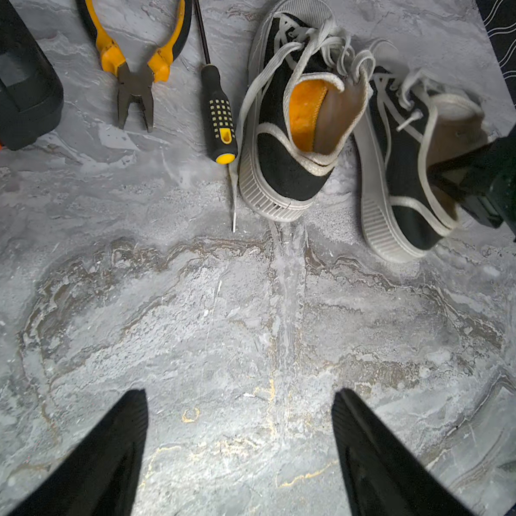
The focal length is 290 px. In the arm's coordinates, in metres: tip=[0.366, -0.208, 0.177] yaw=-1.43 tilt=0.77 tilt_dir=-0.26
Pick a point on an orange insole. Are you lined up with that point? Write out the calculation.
Orange insole: pixel (304, 112)
Where the gripper would land, going straight down: (175, 351)
Offset right in the image ≈ 0.116 m
Offset up in the image ≈ 0.217 m
Image right, in the arm's axes = (cos(yaw), sin(yaw)) = (cos(-1.43), sin(-1.43)) = (0.140, -0.990)
Image up, in the arm's axes = (-sin(yaw), cos(yaw)) = (0.990, 0.140)
Move = offset right * image right + offset up * image up = 0.116 * (0.140, -0.990) + 0.217 * (0.990, 0.140) = (0.231, -0.084) m
Target = tip + move = (0.366, -0.208) + (0.231, -0.084) = (0.597, -0.292) m
Length of the move = sqrt(0.231^2 + (-0.084)^2) = 0.246 m
Lined up (within 0.02 m)? 0.246 >= 0.02, so no
